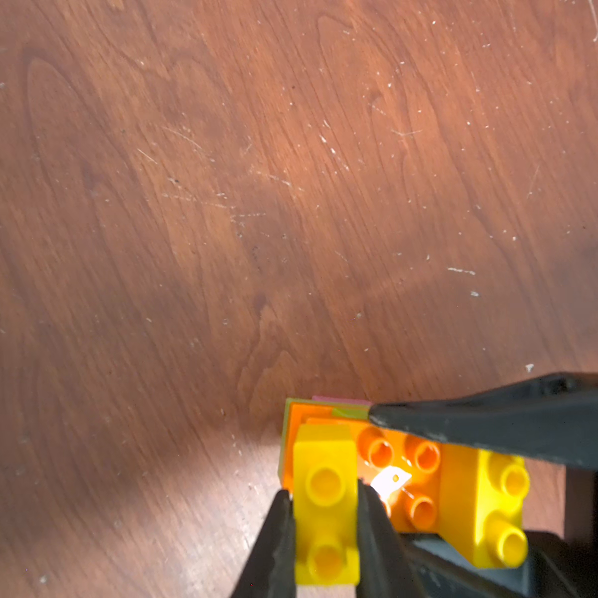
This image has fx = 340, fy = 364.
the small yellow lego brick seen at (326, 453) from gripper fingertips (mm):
26
